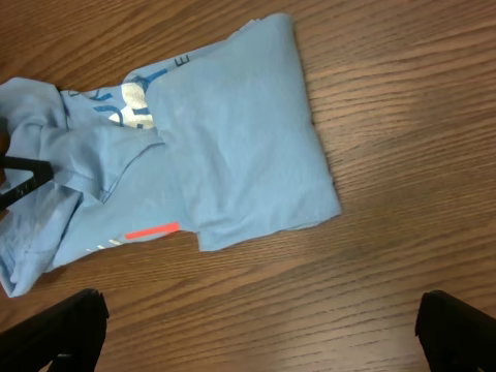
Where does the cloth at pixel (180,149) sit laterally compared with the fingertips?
Left by 74mm.
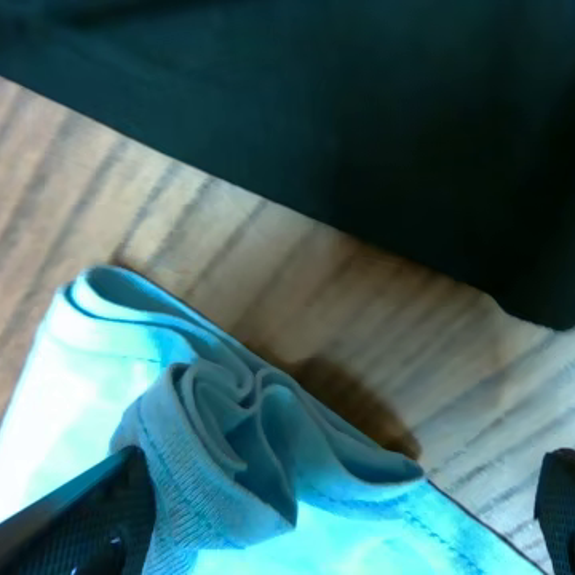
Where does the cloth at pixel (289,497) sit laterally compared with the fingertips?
Left by 11mm.
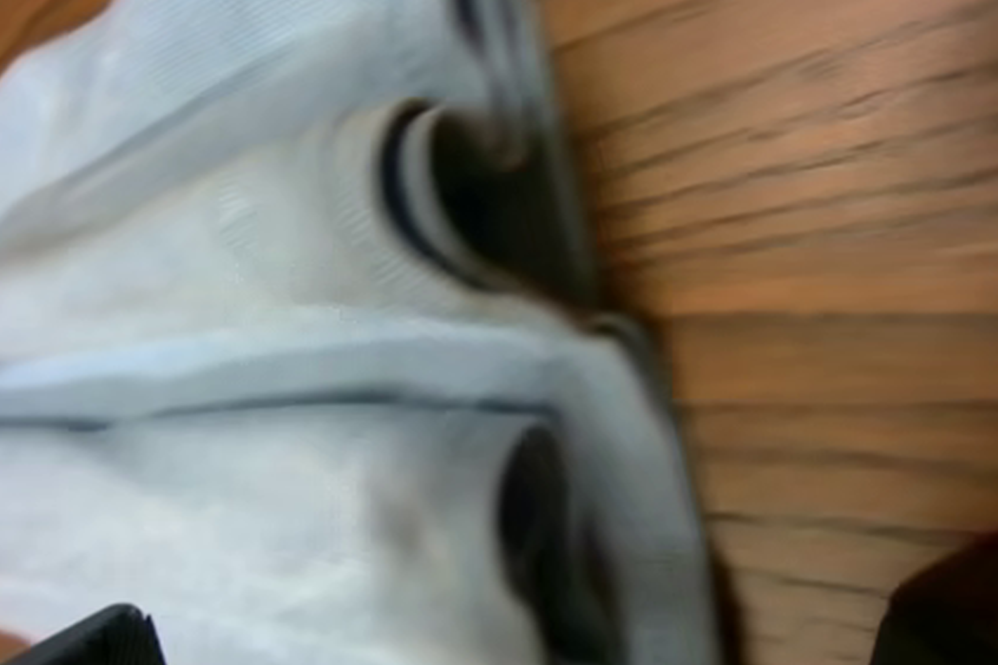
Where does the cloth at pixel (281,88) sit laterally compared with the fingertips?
Left by 36mm.
